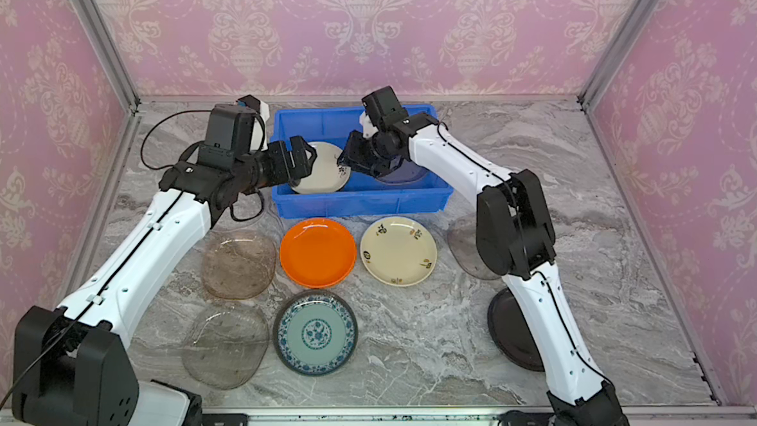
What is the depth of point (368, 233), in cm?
97.8
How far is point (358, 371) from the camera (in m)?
0.823
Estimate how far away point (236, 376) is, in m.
0.821
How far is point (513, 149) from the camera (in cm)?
113.6
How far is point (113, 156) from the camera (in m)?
1.188
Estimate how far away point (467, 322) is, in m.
0.874
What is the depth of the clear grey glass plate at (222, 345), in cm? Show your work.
Real size ≈ 15.0 cm
Endpoints: (192, 315), (252, 375)
Size in the image = √((252 - 192)² + (375 - 315)²) = 85 px
Focal length ≈ 480 px
Depth = focal length · real size / size in the image = 480 · 15.0 / 85 = 84.7 cm
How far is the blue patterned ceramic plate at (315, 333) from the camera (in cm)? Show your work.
Real size ≈ 14.7 cm
Endpoints: (315, 290), (315, 376)
Size in the image = 376 - 290 = 86 px
Depth = focal length · real size / size in the image = 480 · 14.7 / 86 = 82.0 cm
